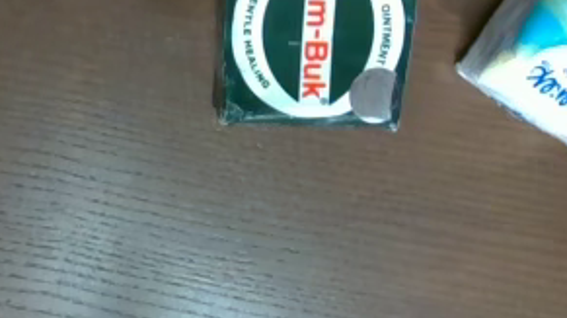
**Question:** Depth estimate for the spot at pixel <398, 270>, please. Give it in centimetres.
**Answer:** About 25.7 cm from the camera.

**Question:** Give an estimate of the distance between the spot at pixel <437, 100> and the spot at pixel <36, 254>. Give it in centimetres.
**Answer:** The distance is about 16.3 cm.

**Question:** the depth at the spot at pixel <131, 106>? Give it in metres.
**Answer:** Looks like 0.230 m.

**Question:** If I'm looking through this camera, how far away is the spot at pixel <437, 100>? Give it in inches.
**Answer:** That's 9.6 in.

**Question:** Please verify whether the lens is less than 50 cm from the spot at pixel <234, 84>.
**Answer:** Yes

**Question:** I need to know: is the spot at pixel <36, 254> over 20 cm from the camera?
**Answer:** Yes

